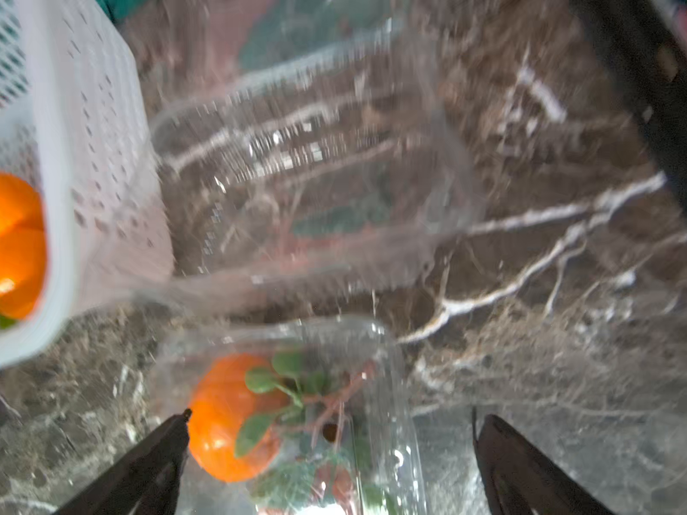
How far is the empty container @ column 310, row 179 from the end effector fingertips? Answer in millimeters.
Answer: 158 millimeters.
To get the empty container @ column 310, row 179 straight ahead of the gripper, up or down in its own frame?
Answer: Up.
